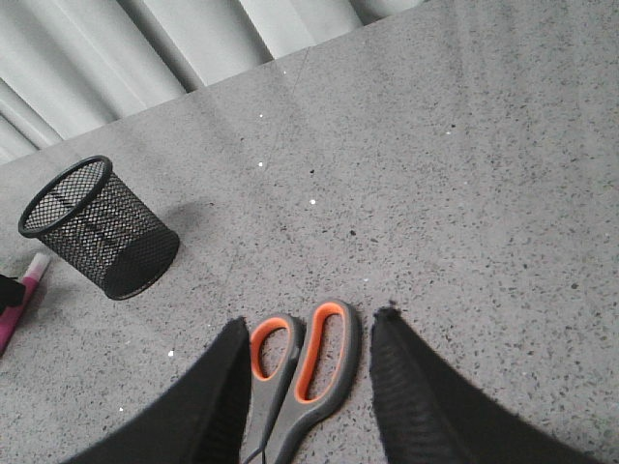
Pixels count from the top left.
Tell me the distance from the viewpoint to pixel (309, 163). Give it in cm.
Around 43.6 cm
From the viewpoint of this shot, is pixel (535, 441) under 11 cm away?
Yes
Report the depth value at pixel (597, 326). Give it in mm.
Around 226 mm
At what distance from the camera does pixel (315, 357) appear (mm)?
Around 286 mm
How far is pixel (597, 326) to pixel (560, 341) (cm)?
Around 1.8 cm
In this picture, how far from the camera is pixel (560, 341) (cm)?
Around 22.9 cm
